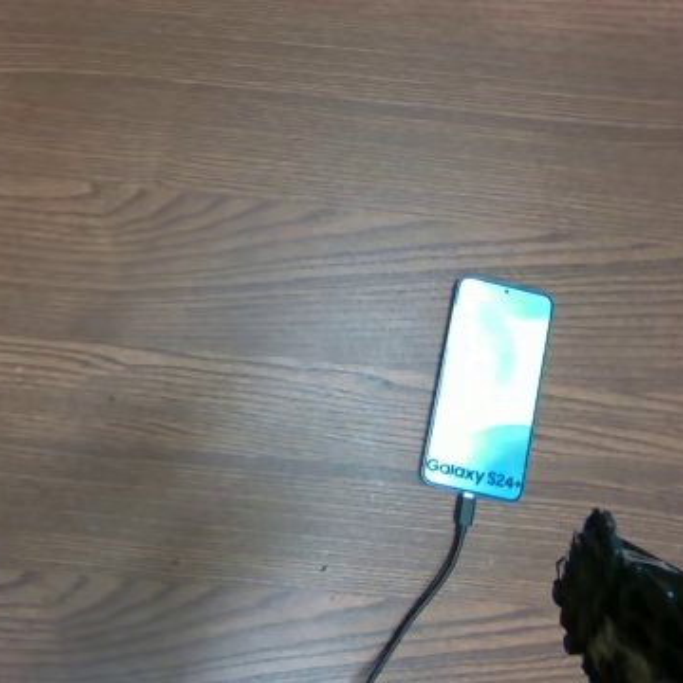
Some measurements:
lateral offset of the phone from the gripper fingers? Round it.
Right by 16 centimeters
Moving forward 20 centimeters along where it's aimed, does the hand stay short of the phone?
Yes
